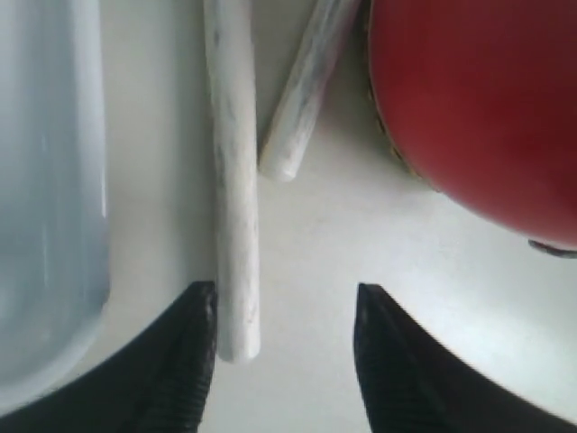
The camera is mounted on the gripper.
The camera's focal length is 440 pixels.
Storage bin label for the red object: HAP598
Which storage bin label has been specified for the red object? Bin HAP598
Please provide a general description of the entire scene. The photograph shows a light-coloured surface holding pale, slender sticks, with a pale container at the left and a glossy, rounded red object at the upper right. Two black gripper fingers extend into view from the bottom edge.
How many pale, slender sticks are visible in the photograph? Two pale, slender sticks are visible.
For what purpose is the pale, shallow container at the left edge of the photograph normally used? It is normally used for holding or carrying items.
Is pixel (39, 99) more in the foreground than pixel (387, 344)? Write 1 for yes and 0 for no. 0
